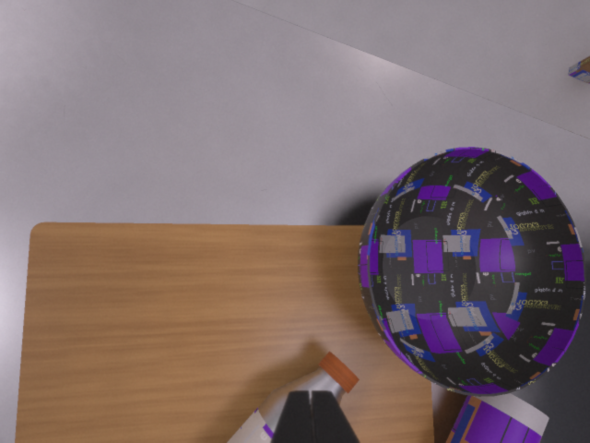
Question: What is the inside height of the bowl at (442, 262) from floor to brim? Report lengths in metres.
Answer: 0.069

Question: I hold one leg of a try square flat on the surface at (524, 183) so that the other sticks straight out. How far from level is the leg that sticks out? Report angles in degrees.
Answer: 8

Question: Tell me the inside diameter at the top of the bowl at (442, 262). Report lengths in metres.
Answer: 0.173

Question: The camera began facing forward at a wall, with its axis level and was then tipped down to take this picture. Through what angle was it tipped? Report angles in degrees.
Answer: 76

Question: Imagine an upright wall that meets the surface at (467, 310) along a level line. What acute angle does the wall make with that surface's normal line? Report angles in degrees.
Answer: 35

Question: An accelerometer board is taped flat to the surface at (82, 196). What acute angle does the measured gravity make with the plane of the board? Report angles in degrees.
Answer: 90

